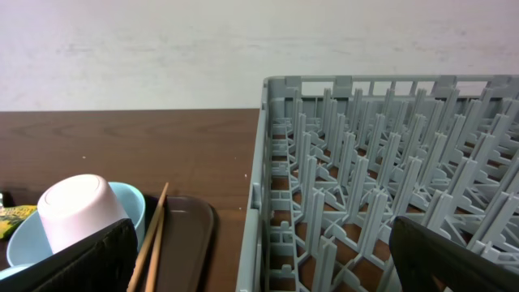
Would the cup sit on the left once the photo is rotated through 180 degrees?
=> no
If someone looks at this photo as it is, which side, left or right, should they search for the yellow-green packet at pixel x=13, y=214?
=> left
